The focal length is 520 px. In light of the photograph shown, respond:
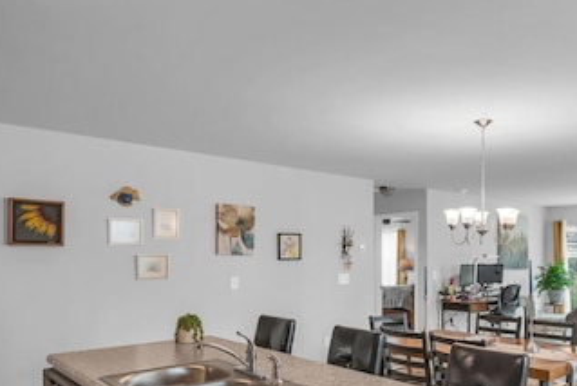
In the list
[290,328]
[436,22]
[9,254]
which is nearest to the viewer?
[436,22]

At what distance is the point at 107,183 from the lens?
4.68m

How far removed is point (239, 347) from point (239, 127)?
1.71m

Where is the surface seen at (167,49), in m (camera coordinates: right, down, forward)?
(-0.53, -0.65, 2.70)

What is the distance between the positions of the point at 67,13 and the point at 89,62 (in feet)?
1.85

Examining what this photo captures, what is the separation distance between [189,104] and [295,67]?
39.4 inches

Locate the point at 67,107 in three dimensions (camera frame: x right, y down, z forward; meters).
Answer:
(-1.36, -0.51, 3.79)

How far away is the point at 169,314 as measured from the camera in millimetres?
4819

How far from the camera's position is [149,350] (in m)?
2.94

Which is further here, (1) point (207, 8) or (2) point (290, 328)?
(2) point (290, 328)

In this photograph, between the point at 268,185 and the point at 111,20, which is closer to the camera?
the point at 111,20

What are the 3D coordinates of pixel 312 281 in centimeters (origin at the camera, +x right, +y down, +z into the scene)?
(29, 100, 582)

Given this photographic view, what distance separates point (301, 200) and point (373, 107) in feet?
8.31

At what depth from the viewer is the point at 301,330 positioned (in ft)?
18.7

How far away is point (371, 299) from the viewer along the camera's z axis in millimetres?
6384

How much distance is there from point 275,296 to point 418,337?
2.32m

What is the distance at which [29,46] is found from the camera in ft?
9.12

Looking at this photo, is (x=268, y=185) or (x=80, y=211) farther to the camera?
(x=268, y=185)

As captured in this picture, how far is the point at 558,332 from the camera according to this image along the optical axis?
374 centimetres

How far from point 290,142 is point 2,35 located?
7.22ft

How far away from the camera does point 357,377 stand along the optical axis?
2.09 m

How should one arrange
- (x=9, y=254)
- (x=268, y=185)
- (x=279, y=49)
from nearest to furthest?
1. (x=279, y=49)
2. (x=9, y=254)
3. (x=268, y=185)

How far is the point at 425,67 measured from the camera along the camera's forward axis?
267cm
